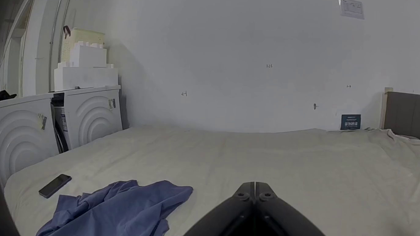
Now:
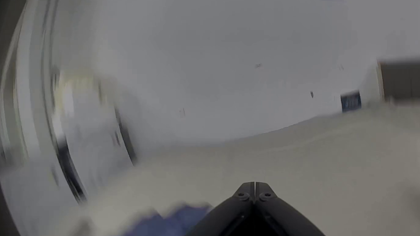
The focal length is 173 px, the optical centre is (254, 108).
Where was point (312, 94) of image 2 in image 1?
[315, 105]
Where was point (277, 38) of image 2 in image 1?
[294, 43]
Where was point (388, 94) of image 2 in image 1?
[388, 124]
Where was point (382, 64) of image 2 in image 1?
[389, 92]
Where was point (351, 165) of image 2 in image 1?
[339, 182]
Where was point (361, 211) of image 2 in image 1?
[339, 229]
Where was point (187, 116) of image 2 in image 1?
[188, 99]
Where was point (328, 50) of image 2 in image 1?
[340, 67]
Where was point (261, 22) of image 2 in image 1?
[282, 23]
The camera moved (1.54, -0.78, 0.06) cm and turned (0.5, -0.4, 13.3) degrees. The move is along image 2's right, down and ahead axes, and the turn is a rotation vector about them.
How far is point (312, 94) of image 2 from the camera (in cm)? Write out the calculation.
Match in image 1: (315, 105)
Lens distortion: small
Corrected for the turn = (315, 105) rotated by (-0.5, 0.4, -13.3) degrees = (314, 92)
Parallax in x = 314 - 312 = 2 px, too small to triangulate
Depth ≈ 122.5 cm
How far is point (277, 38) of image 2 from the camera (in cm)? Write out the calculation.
Match in image 1: (294, 43)
Lens distortion: too large to triangulate
Depth ≈ 117.6 cm
